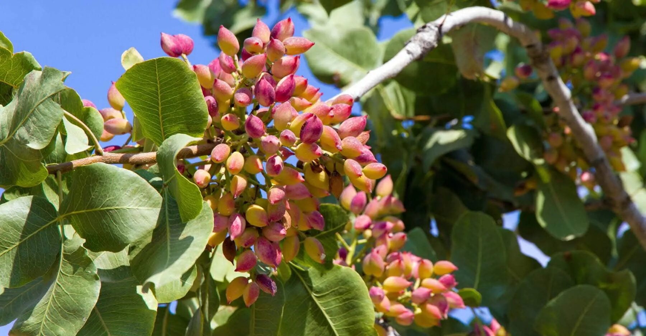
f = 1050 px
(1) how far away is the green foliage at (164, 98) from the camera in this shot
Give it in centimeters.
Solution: 72.9
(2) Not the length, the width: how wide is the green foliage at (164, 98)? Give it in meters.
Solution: 0.067
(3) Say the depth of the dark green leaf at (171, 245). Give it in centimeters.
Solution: 66.6
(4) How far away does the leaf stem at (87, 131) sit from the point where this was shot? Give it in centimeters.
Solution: 74.0
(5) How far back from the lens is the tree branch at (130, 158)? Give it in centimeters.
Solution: 72.8
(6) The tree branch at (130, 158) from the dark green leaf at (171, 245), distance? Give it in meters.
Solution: 0.091
